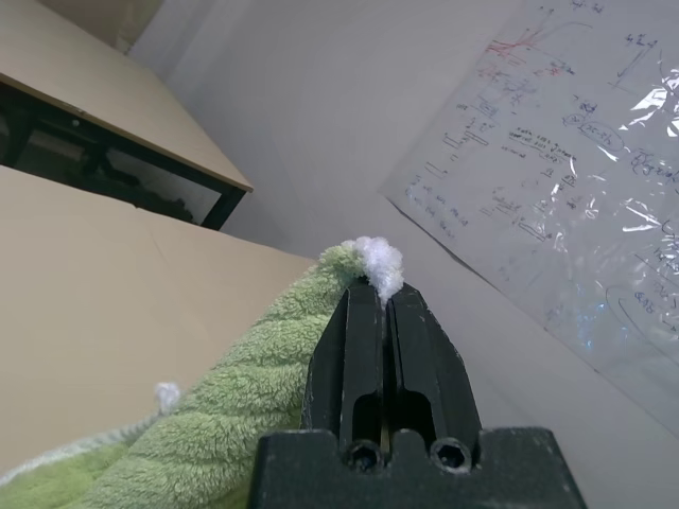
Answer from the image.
Q1. Identify the one closer to the camera: the spot at (51, 116) or the spot at (473, 321). Answer in a sentence.
A1. That would be the spot at (51, 116).

Q2. Tell me the distance from the viewpoint to the spot at (21, 55). A rough figure will do. Tell me briefly.
A2. Maybe 1.0 metres.

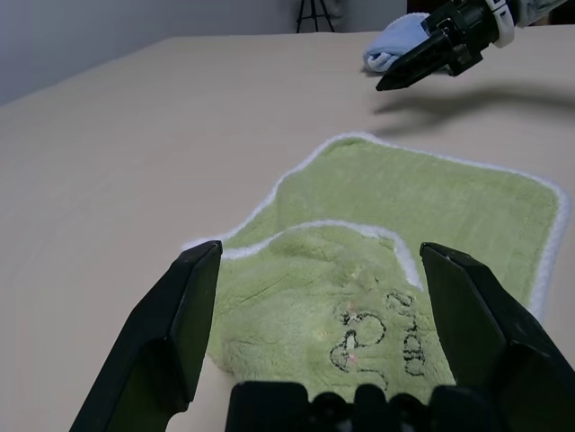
Q3. Identify the one closer to the camera: the spot at (257, 138) or the spot at (545, 383). Answer in a sentence.
A3. That would be the spot at (545, 383).

Q4. Tell me the distance from the viewpoint to the spot at (92, 201). A rough figure will do. Tell me briefly.
A4. Maybe 0.4 metres.

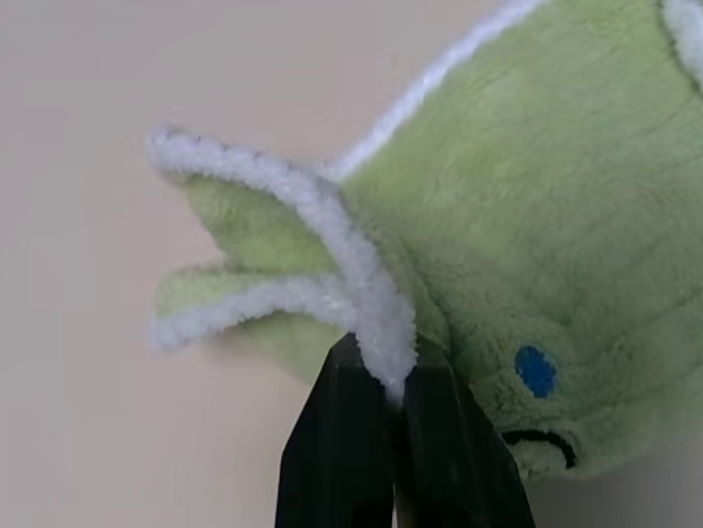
Q5. Identify the one closer to the camera: the spot at (58, 171) or the spot at (588, 49). Answer in a sentence.
A5. That would be the spot at (588, 49).

Q6. Tell me the distance from the viewpoint to the spot at (249, 427). A rough figure will do. Tell me briefly.
A6. Maybe 0.2 metres.

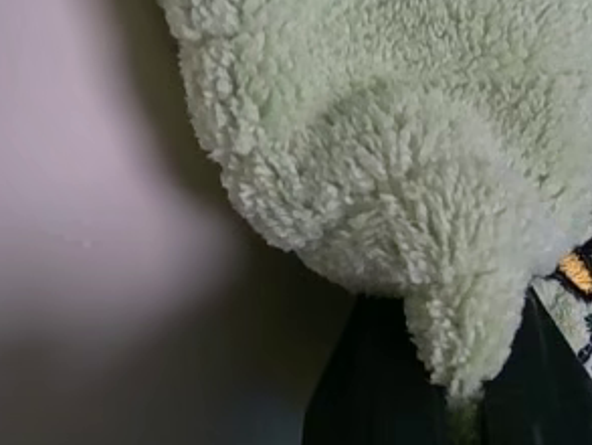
Q7. Tell me the distance from the viewpoint to the spot at (399, 146). A rough figure will do. Tell me briefly.
A7. Maybe 0.1 metres.

